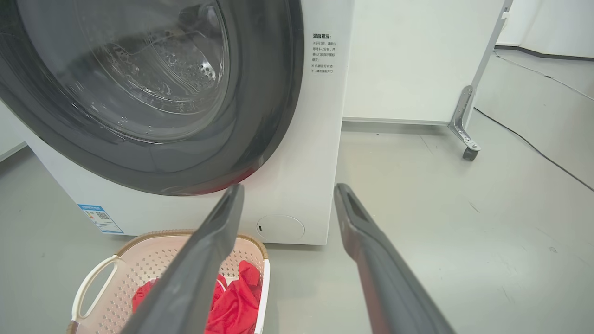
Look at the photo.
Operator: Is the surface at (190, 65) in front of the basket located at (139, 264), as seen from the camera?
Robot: yes
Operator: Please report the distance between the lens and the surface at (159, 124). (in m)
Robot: around 0.381 m
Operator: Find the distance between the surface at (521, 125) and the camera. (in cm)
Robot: around 110.6 cm
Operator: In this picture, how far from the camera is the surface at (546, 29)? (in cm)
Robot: around 200.9 cm
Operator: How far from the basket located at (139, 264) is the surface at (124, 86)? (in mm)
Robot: around 334 mm
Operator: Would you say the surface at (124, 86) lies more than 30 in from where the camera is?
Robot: no
